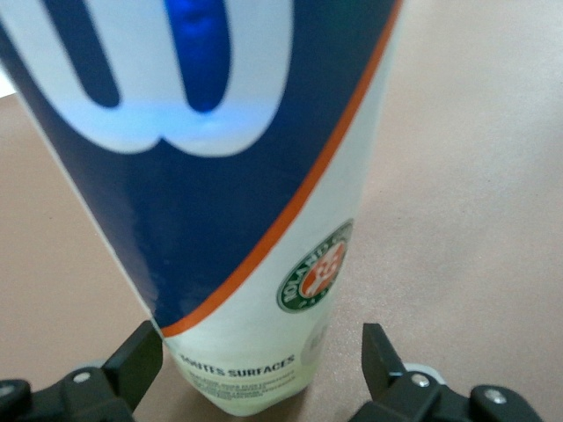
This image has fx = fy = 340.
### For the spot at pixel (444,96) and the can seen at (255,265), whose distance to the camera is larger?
spot at pixel (444,96)

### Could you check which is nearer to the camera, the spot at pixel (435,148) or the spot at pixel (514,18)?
spot at pixel (435,148)

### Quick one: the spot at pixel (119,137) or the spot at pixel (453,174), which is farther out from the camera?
spot at pixel (453,174)

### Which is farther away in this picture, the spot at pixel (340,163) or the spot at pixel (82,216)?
spot at pixel (82,216)

